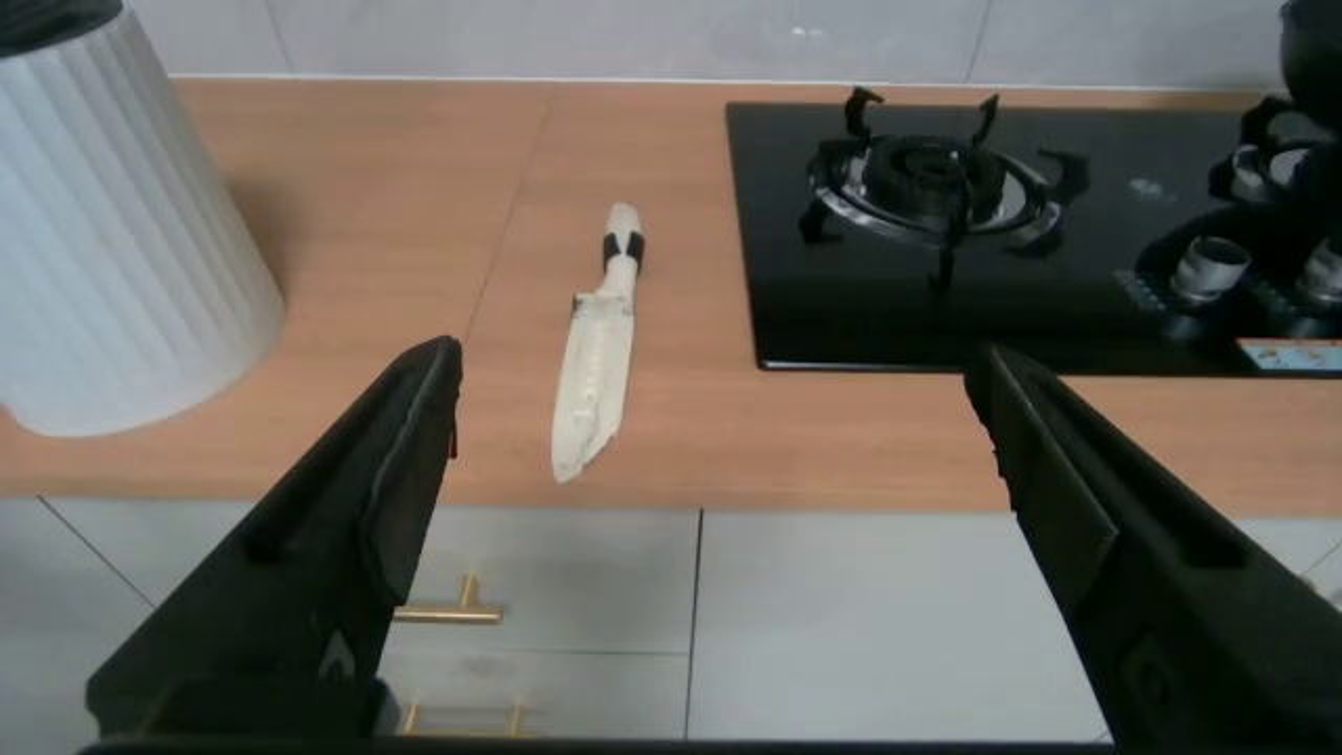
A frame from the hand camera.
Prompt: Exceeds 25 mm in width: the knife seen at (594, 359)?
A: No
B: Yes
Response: B

